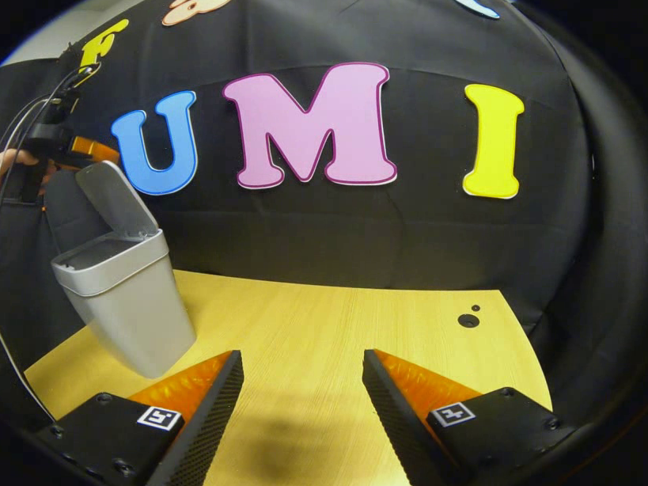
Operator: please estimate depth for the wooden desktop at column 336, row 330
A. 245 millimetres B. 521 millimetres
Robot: B.
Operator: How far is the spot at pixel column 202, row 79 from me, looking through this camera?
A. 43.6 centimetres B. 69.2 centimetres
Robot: A.
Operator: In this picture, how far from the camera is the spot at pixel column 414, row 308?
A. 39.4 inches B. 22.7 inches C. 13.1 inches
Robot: B.
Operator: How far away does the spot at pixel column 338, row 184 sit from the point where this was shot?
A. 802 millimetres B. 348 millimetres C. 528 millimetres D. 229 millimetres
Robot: C.
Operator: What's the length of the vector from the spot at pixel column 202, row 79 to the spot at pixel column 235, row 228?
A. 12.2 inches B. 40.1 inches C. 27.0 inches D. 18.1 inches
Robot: D.
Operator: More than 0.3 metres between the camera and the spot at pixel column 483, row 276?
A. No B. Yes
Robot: B.
